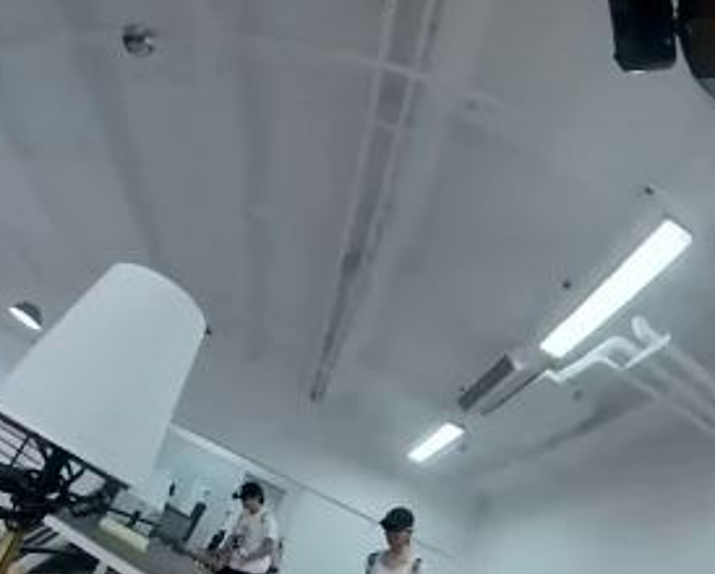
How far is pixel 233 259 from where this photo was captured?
3942 mm

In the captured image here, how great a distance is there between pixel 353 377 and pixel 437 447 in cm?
128.5

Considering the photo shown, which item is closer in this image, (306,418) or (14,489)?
(14,489)

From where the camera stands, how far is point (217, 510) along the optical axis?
4323mm

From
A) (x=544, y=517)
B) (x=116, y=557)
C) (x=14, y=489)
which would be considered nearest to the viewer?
(x=14, y=489)

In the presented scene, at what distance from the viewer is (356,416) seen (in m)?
5.364

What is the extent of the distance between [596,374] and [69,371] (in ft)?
10.728

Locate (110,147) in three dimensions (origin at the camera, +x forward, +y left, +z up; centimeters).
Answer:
(320.9, 206.0, 139.8)

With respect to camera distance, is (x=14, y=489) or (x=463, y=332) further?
(x=463, y=332)

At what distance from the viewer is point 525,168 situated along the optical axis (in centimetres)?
249.6

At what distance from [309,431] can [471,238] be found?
11.095 feet

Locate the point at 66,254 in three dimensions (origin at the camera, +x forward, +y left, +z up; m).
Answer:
(4.405, 3.658, 0.684)

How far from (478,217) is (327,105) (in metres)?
1.195

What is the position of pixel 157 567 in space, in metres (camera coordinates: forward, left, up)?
(1.058, 0.701, -1.007)

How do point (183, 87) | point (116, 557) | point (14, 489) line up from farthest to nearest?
point (183, 87) → point (116, 557) → point (14, 489)

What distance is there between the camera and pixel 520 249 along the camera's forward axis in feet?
9.479

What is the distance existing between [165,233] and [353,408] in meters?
3.271

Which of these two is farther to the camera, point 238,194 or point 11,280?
point 11,280

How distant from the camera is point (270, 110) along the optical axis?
2747 millimetres

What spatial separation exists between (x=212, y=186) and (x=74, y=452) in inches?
135.58

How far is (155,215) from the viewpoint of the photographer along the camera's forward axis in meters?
3.735

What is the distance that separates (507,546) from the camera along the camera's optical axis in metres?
4.003

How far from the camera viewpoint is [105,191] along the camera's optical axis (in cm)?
359.6
